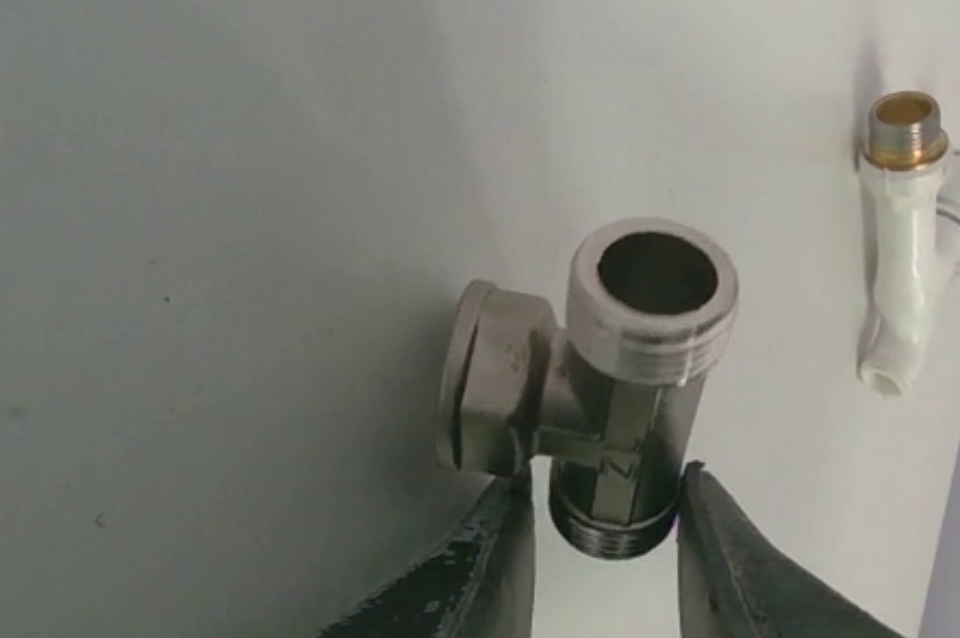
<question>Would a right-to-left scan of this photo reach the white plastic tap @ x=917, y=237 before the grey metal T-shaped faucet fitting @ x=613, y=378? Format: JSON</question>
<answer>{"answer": "yes"}</answer>
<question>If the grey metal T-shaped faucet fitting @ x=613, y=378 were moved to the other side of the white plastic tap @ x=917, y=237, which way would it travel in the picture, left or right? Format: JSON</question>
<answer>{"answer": "right"}</answer>
